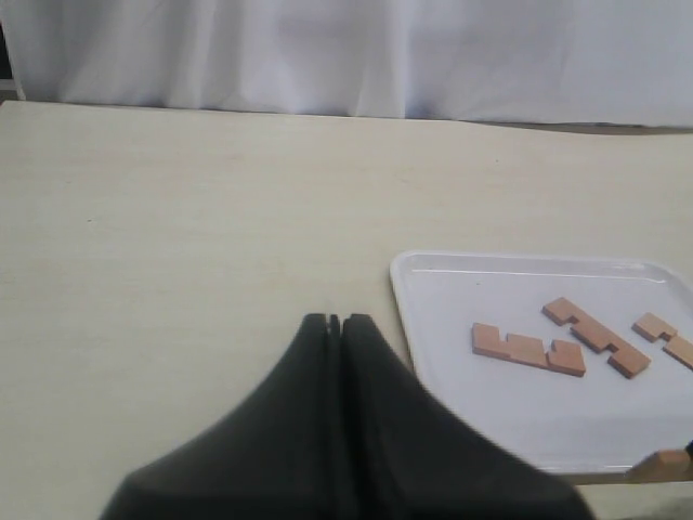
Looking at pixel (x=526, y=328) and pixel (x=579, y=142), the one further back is pixel (x=579, y=142).
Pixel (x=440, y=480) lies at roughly 0.057 m from the camera.
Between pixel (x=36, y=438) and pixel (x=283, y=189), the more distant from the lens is pixel (x=283, y=189).
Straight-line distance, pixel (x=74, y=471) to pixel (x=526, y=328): 0.295 m.
